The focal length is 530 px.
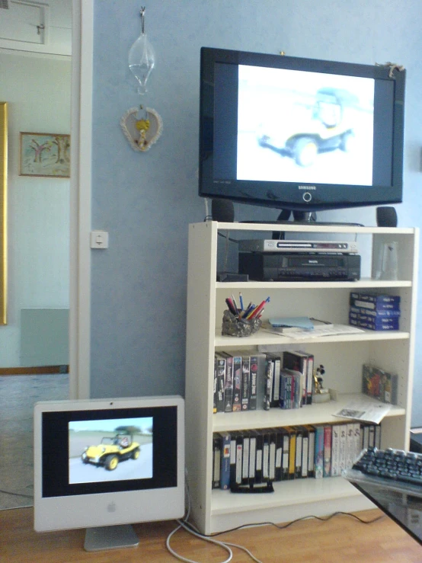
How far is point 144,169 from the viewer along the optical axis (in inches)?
83.7

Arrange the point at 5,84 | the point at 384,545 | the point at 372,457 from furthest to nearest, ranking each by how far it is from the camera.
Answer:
1. the point at 5,84
2. the point at 384,545
3. the point at 372,457

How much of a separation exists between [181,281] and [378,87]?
1.11 m

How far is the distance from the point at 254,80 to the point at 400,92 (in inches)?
25.0

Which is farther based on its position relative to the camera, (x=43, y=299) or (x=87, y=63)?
(x=43, y=299)

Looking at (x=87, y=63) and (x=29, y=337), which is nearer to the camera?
(x=87, y=63)

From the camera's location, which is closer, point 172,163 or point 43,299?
point 172,163

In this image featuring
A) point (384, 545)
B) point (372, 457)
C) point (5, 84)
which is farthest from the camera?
point (5, 84)

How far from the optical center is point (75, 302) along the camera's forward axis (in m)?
2.08

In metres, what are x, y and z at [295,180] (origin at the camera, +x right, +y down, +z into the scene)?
(0.33, -0.39, 2.04)

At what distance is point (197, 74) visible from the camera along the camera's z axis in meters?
2.17

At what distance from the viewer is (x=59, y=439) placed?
1735 mm

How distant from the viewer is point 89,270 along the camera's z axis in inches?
81.7

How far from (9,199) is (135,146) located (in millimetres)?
2464

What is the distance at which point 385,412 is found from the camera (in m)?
2.03

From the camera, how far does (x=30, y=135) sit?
4211 mm

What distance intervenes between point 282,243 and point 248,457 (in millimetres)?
817

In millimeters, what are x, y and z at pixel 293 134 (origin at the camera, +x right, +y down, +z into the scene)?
(316, -562, 2025)

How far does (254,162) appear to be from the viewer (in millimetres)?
1984

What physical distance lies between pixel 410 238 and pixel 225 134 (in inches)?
32.4

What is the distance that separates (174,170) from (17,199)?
8.14ft

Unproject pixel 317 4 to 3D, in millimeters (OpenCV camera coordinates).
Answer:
(465, -1211, 2320)

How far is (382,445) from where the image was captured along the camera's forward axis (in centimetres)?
222
